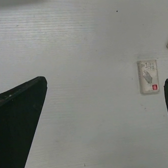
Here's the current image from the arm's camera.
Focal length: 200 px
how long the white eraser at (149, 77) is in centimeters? I'd put the white eraser at (149, 77) at 5.3cm.
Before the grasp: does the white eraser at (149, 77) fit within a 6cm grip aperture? Yep.
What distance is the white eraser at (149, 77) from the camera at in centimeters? 32.2cm, roughly.
